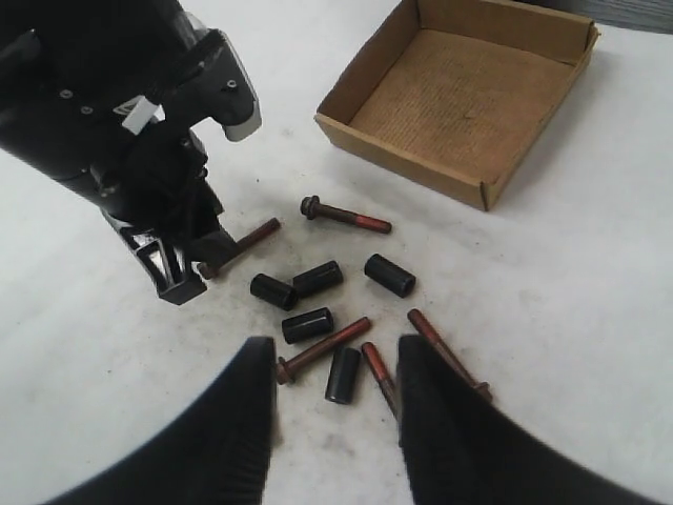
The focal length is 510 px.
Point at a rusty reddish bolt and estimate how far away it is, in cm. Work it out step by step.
Position in the image: (422, 325)
Opposite edges: (409, 311), (491, 399)
Size in pixels = √((491 - 409)² + (399 - 311)²) = 120 px
True size ≈ 7.3 cm
Depth = focal length × true size / size in pixels = 510 × 7.3 / 120 = 31.0 cm
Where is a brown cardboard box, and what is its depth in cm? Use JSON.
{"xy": [456, 84], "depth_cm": 43.1}
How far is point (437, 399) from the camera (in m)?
0.088
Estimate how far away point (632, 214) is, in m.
0.339
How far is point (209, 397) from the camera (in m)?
0.088
